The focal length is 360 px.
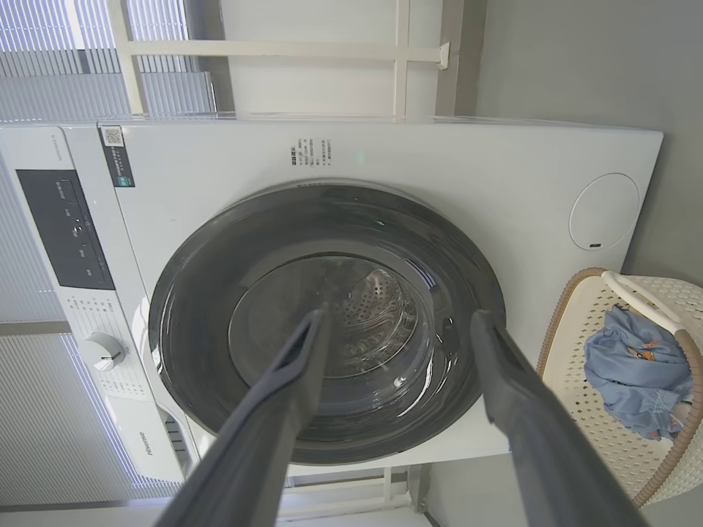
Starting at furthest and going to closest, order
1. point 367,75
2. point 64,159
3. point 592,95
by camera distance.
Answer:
point 367,75 > point 592,95 > point 64,159

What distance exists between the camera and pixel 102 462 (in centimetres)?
210.4

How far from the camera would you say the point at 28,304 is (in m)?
1.570

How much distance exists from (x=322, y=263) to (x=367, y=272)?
0.214ft

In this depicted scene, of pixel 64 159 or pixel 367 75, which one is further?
pixel 367 75

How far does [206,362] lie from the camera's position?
49.5cm

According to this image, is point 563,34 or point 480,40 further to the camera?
point 480,40

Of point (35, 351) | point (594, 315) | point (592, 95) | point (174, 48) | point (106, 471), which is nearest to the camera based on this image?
point (594, 315)

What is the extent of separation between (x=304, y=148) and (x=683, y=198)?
0.470 m

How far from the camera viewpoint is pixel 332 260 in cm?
47.8

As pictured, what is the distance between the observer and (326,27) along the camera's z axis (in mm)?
1093

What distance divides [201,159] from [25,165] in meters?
0.201

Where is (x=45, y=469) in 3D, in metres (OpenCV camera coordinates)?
(-1.723, 1.162, 2.122)

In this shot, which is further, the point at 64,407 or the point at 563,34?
the point at 64,407

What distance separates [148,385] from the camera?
0.550 m

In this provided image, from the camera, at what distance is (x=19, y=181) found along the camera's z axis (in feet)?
1.406

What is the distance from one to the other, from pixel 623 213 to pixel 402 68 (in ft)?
2.717

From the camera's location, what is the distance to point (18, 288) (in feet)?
5.003

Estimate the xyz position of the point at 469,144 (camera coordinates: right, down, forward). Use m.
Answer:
(0.132, -0.134, 0.400)

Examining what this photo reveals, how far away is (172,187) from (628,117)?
622 mm

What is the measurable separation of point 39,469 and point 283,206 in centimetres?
271.1

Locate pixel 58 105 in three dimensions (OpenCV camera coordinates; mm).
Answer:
(-902, -490, 1171)

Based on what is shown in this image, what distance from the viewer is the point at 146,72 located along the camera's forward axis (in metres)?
1.121
